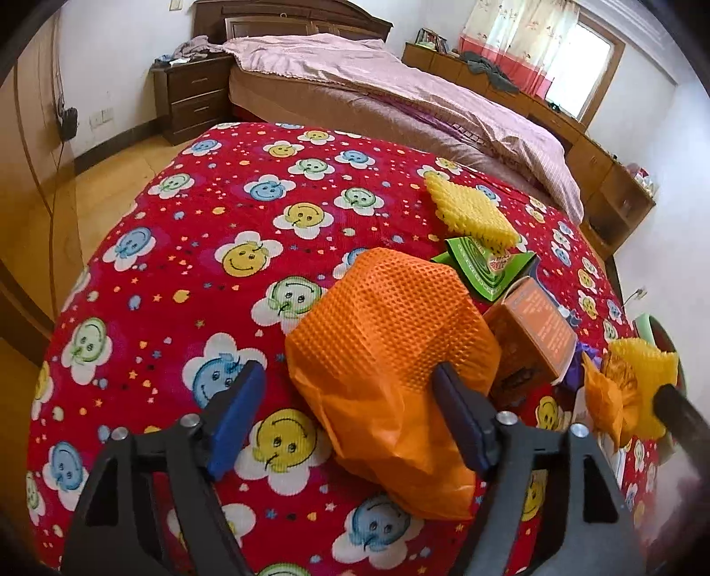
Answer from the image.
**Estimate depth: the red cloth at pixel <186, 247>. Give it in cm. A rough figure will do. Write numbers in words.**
fifteen centimetres

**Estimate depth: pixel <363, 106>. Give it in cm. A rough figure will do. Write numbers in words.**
eighty-four centimetres

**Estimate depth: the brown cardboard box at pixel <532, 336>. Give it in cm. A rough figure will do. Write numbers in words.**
ten centimetres

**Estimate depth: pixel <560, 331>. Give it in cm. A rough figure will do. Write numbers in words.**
eleven centimetres

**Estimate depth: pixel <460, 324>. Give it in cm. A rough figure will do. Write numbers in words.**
eleven centimetres

